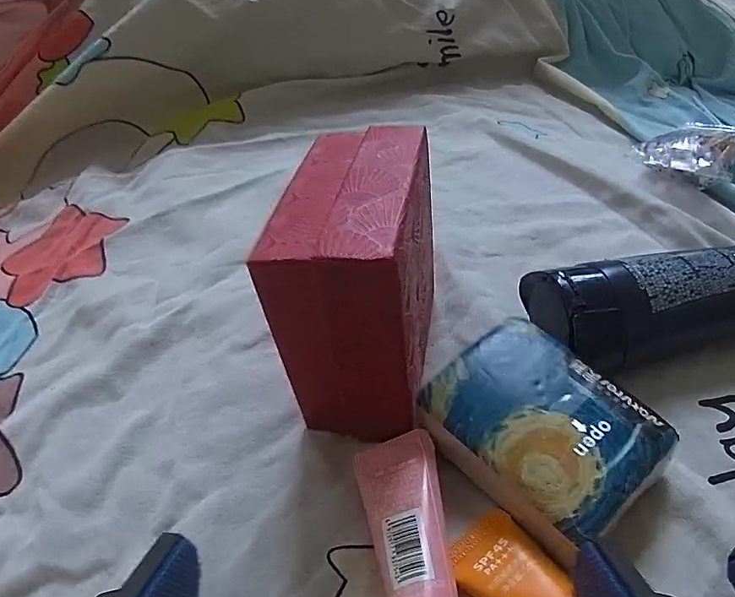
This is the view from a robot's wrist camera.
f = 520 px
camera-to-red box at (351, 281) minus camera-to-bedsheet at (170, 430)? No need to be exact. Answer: approximately -43 mm
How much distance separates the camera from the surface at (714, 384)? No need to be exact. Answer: approximately 155 mm
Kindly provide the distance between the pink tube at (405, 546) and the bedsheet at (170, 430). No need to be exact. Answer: approximately 86 mm
